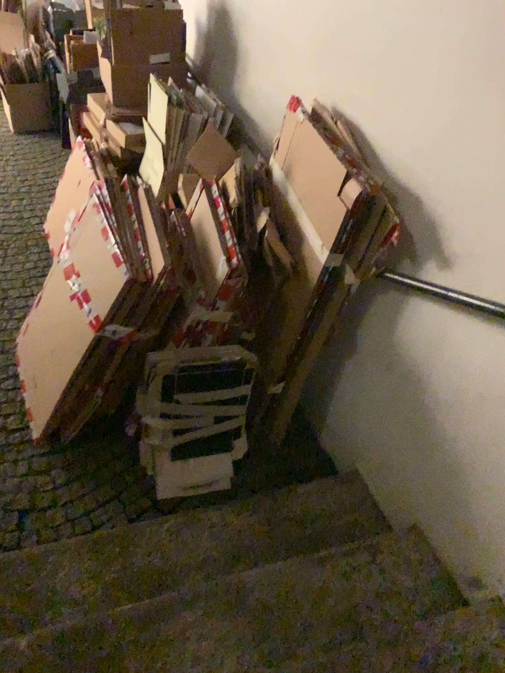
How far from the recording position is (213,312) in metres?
1.93

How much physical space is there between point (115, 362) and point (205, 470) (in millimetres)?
551

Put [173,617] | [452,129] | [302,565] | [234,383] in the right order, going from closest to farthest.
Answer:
1. [452,129]
2. [173,617]
3. [302,565]
4. [234,383]

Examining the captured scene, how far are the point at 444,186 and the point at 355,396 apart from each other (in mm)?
839

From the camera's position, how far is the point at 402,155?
1.64 meters

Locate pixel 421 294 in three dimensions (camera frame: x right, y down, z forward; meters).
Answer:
(0.49, -0.10, 1.63)

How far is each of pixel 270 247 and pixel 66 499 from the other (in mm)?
1190

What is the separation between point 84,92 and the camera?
3316 mm

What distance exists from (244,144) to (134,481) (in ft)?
4.97

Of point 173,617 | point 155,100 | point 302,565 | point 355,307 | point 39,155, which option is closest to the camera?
point 173,617

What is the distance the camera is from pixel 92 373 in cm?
205

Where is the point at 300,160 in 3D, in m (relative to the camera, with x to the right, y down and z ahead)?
(0.17, -0.58, 1.91)

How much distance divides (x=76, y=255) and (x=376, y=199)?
1.08m

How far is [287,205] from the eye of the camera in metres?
1.98

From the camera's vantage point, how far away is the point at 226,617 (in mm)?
1563

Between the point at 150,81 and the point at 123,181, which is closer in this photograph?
the point at 123,181

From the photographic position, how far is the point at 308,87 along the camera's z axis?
6.72ft

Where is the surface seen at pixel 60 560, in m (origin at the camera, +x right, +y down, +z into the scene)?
(-0.60, 0.73, 1.76)

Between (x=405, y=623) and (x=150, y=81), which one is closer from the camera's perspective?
(x=405, y=623)

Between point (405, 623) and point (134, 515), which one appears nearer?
point (405, 623)

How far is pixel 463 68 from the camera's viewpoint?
4.51ft

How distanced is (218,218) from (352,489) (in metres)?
1.11

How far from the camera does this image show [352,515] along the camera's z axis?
79.5 inches
